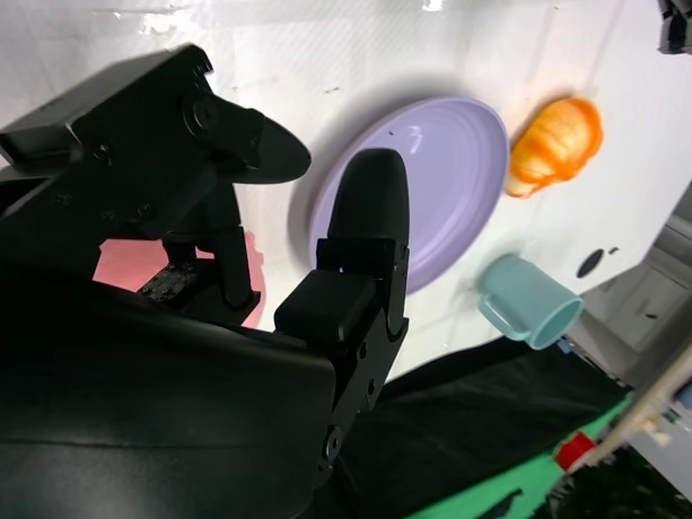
What distance separates the spot at <445, 345> from the spot at <316, 119> (centimetres)? Answer in JSON. -> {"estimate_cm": 41.0}
Quick one: depth of the spot at <625, 240> (centimetres)? Answer in JSON. -> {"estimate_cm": 72.9}
As seen in the photo, which lies farther from the camera: the spot at <543, 456> or the spot at <418, 51>? Answer in JSON. -> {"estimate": "spot at <543, 456>"}
Tell me the distance from the viewpoint to the spot at <445, 345>. Give it in centimetres. Answer in JSON. -> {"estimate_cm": 61.4}
Compute the depth of the spot at <334, 156> in camera coordinates. Give it in centimetres. Answer in JSON. -> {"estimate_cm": 32.7}
Is distance camera to the spot at <316, 119> smaller than 10 centimeters? Answer in JSON. -> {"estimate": false}
the depth at the spot at <636, 372> (centimetres)? Answer in JSON. -> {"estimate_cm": 200.5}
